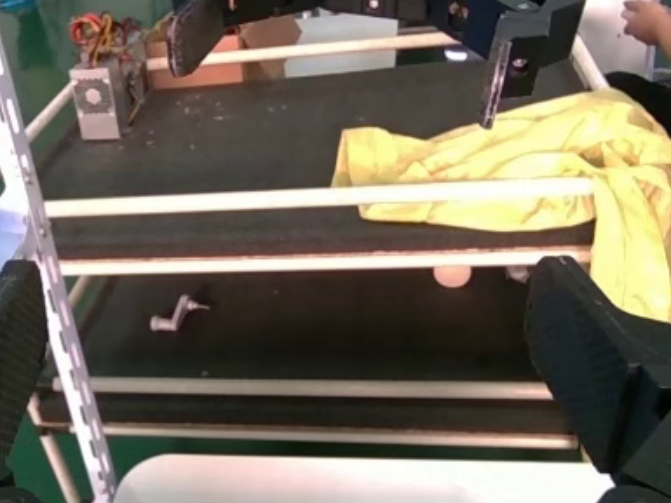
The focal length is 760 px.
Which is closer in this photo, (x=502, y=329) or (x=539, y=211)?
(x=539, y=211)

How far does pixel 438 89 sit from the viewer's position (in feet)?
5.199

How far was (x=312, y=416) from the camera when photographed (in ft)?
4.506

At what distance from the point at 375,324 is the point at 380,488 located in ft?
2.609

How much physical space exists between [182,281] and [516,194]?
880mm

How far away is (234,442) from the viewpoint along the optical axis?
1463mm

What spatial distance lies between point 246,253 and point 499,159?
0.404 meters

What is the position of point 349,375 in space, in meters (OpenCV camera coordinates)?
(0.022, 0.231, 1.435)

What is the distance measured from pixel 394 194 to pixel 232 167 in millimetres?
348

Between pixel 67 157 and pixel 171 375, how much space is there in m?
0.476

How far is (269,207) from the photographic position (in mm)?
1164

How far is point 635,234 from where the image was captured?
1.093 m

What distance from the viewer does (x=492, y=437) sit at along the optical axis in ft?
4.349

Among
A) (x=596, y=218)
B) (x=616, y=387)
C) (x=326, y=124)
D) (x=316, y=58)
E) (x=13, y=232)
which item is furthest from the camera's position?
(x=316, y=58)

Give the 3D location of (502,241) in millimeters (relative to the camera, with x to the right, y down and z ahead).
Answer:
(244, -16, 1166)

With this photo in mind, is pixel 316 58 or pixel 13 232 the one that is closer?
pixel 13 232

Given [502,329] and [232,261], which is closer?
[232,261]

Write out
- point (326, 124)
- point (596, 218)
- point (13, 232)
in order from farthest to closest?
1. point (326, 124)
2. point (596, 218)
3. point (13, 232)

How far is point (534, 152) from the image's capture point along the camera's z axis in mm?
1153

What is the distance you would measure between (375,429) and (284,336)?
297 mm

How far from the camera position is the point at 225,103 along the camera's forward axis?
1628 millimetres

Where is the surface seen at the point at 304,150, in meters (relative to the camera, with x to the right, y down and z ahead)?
(-0.061, -0.185, 1.392)

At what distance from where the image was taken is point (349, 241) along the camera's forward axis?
3.875 feet
